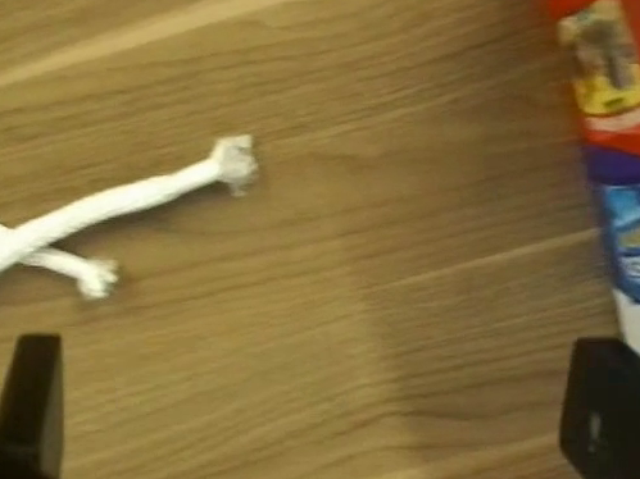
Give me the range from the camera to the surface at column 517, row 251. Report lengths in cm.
It's about 51.7 cm away.
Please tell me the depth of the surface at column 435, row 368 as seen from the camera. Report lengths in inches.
Close to 20.6 in.
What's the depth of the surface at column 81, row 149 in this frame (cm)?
The depth is 46.3 cm.
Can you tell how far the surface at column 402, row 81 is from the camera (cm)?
It's about 48.5 cm away.
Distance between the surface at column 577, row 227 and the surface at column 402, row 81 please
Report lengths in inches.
4.7 in or so.
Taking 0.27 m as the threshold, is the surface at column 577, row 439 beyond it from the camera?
Nope
